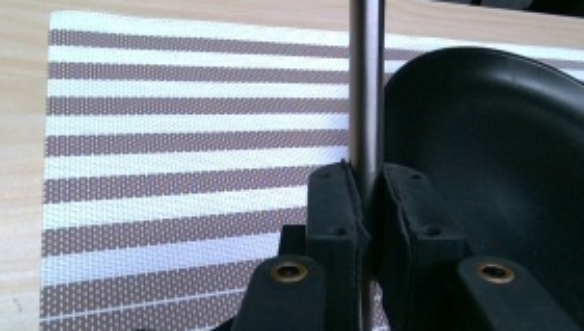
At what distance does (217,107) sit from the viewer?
23.1 cm

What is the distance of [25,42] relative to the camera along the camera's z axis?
0.228 metres

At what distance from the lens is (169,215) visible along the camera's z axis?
190 mm

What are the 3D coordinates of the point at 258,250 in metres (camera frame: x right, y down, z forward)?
(-0.014, 0.036, 0.189)

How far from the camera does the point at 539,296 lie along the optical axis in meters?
0.062

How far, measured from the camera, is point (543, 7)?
4.511 ft

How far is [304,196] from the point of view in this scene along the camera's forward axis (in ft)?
0.690

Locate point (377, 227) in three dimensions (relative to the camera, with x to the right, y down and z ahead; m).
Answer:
(0.019, 0.014, 0.097)

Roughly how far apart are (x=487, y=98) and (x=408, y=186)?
7.88 inches

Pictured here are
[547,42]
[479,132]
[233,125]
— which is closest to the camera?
[233,125]

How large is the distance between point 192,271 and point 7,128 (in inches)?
3.95

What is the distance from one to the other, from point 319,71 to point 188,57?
0.240ft

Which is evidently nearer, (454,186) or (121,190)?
(121,190)

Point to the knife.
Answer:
(364, 57)

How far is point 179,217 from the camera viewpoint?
0.190 metres

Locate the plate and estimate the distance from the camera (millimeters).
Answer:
(551, 190), 241 millimeters

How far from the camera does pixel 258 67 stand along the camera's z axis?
255 millimetres

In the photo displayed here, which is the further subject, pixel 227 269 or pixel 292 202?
pixel 292 202

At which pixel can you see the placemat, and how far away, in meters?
(179, 140), 0.213 meters

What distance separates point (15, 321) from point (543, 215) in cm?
23.9
